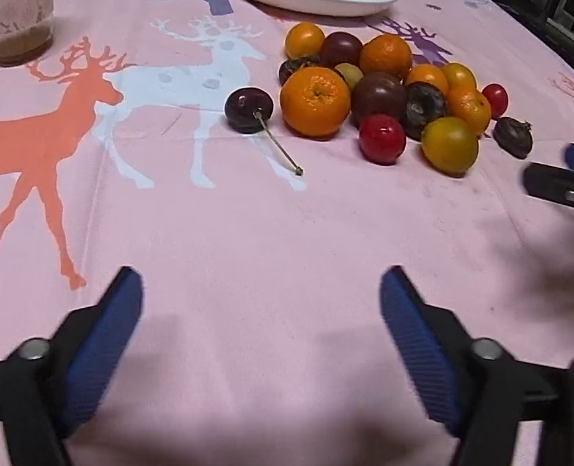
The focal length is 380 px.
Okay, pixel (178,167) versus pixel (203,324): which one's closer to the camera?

pixel (203,324)

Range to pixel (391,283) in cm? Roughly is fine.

roughly 11 centimeters

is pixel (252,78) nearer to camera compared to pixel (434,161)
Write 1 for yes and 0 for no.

0

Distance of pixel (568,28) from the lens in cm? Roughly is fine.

roughly 114 centimeters

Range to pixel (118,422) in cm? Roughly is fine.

roughly 12 centimeters

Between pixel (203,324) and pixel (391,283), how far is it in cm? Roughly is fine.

roughly 8 centimeters

